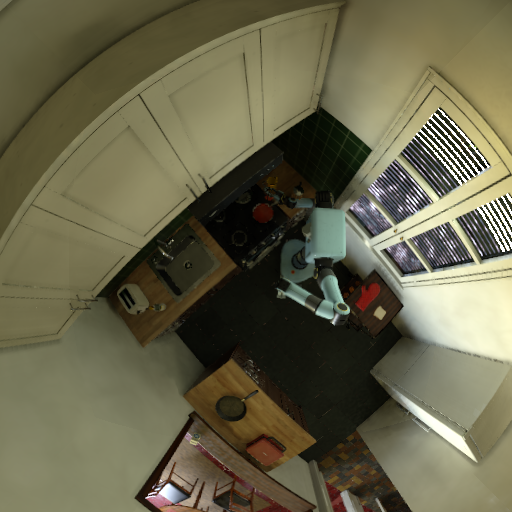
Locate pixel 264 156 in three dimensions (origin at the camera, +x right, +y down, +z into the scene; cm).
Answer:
(4.6, -54.4, 122.7)

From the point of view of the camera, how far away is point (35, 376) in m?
0.75

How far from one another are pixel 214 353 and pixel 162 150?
2607 mm

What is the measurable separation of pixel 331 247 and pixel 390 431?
2.55 metres

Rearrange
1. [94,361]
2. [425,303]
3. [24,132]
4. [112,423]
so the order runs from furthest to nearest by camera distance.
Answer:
1. [425,303]
2. [94,361]
3. [112,423]
4. [24,132]

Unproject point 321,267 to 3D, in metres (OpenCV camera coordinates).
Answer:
(0.382, 0.067, 1.355)

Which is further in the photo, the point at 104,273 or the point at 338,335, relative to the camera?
the point at 338,335

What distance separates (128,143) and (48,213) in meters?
0.34

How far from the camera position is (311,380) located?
105.67 inches

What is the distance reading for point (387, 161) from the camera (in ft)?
3.64

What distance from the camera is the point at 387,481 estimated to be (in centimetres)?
227.5

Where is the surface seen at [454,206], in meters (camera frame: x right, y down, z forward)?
(0.992, -0.247, 0.885)

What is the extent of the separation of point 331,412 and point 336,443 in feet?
1.92

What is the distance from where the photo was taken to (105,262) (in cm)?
100.5

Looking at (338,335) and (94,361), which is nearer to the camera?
(94,361)

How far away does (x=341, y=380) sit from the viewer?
266.1cm

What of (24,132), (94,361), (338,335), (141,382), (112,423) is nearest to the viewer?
(24,132)

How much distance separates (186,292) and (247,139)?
55.56 inches

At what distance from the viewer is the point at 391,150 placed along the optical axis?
1.02m

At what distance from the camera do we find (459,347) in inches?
60.28

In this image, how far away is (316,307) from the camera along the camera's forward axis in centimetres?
110.4

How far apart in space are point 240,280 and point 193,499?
388.2cm

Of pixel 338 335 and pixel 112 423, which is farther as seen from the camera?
pixel 338 335
